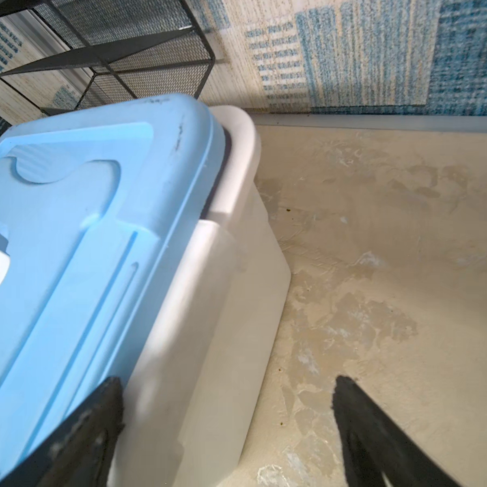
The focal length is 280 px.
Query: Am I, at my fingertips, closer than 0.062 metres to the blue lid at (87,197)? Answer yes or no.
Result: no
